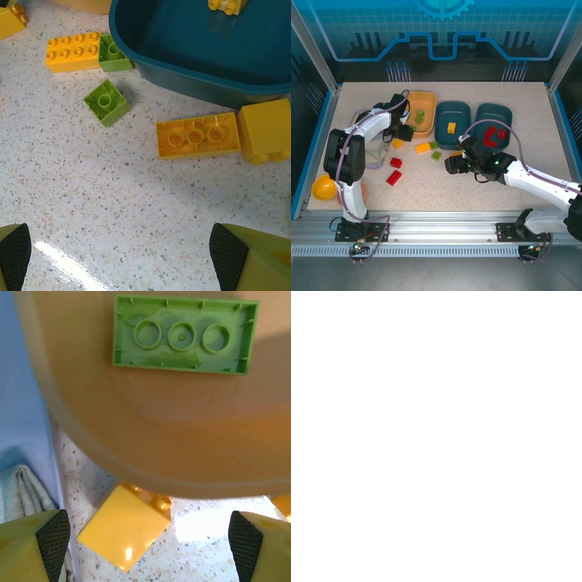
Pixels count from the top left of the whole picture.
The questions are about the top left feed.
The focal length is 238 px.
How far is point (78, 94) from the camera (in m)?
0.258
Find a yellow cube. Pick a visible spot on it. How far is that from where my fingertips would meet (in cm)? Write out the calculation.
Where the fingertips would meet: pixel (120, 236), depth ≈ 9.3 cm
Yellow cube: pixel (269, 129), depth ≈ 17.2 cm
Ahead = object depth - fingertip depth = 17.2 - 9.3 = 7.9 cm
Right of the fingertips ≈ 11.0 cm
Down from the fingertips ≈ -4.8 cm
Straight-line distance = √(ahead² + right² + down²) = √(7.9² + 11.0² + (-4.8)²) = 14.4 cm
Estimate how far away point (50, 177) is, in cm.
24.7
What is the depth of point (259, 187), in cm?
19.3
